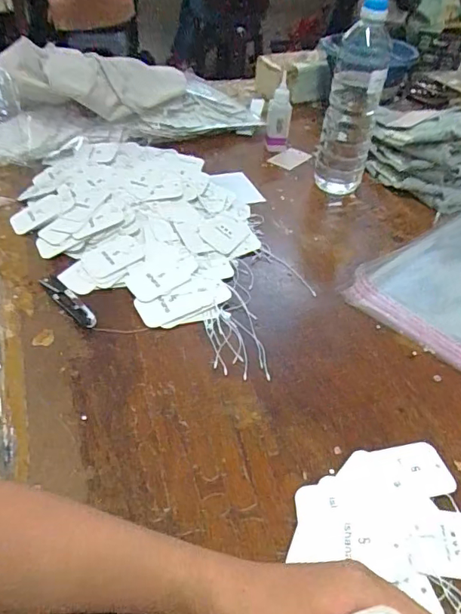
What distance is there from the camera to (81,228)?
24.96 inches

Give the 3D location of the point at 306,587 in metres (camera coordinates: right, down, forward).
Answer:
(0.043, 0.158, 0.273)

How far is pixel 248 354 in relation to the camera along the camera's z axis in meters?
0.52

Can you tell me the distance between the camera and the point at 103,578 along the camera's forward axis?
0.987 feet

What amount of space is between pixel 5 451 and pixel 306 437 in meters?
0.26

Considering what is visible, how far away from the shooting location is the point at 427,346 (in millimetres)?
549

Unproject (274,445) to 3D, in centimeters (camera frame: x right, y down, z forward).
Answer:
(4.0, 12.6, 44.3)

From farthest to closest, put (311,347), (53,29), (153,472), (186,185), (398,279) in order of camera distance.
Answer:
1. (53,29)
2. (186,185)
3. (398,279)
4. (311,347)
5. (153,472)

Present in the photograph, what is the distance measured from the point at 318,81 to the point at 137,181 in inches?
21.61

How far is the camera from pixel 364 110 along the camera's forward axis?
0.70 metres

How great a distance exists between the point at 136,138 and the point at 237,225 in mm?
289

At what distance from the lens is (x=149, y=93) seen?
0.88 meters

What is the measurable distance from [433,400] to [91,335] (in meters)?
0.36

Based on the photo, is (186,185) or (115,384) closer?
(115,384)

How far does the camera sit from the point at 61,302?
1.834 ft

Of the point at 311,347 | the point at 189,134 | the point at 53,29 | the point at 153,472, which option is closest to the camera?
the point at 153,472

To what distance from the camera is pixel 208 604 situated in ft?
0.91

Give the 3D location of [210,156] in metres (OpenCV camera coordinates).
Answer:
(-0.036, -0.268, 0.878)

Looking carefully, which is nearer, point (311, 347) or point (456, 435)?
point (456, 435)

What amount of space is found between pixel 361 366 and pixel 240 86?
840mm

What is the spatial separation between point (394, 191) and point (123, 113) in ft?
1.54

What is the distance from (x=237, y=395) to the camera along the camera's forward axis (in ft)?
1.57

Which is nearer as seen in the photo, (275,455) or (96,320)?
(275,455)
